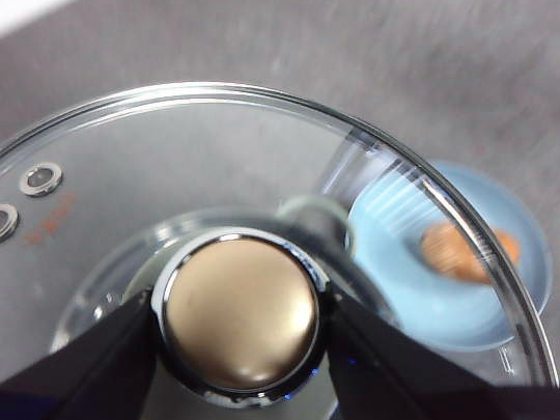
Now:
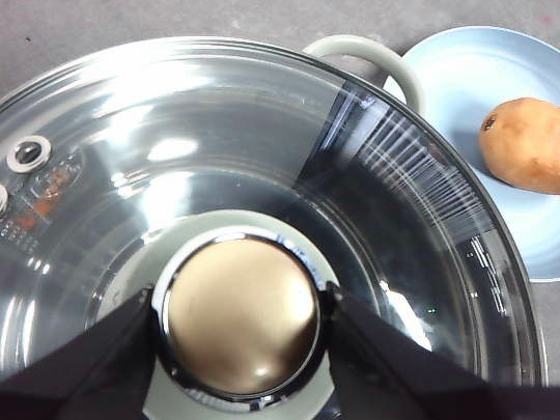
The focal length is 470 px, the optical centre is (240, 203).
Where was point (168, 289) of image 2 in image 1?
moved
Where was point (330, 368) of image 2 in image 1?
moved
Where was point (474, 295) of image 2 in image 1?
hidden
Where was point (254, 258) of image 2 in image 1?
moved
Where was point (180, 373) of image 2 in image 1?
moved
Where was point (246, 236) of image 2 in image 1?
moved
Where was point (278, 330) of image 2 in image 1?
moved
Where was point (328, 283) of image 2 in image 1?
on the gripper
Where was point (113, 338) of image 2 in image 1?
on the gripper
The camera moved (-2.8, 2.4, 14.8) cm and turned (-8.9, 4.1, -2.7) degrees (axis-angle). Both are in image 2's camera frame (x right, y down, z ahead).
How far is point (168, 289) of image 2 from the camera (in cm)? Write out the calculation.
Match in image 1: it moved, so can't triangulate
Depth: about 11.2 cm
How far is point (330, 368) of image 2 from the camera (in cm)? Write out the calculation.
Match in image 1: it moved, so can't triangulate
Depth: about 12.6 cm
